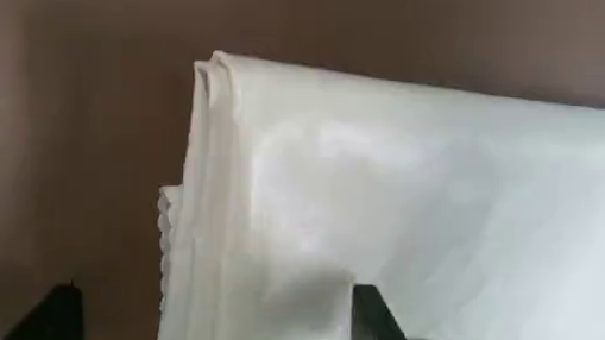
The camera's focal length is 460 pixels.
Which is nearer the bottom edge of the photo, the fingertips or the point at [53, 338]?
The point at [53, 338]
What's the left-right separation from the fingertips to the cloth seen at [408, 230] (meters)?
Right by 0.067 m
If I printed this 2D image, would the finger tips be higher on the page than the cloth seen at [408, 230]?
No
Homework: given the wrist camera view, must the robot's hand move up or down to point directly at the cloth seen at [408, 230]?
Up
